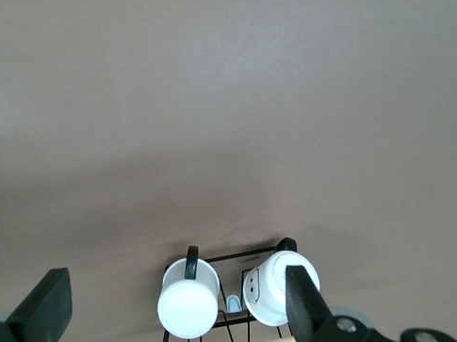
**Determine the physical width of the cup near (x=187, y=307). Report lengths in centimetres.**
roughly 8.0 centimetres

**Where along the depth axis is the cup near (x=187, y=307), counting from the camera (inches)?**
I'd say 20.5 inches.

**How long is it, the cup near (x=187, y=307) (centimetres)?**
I make the cup near (x=187, y=307) about 13.0 centimetres.

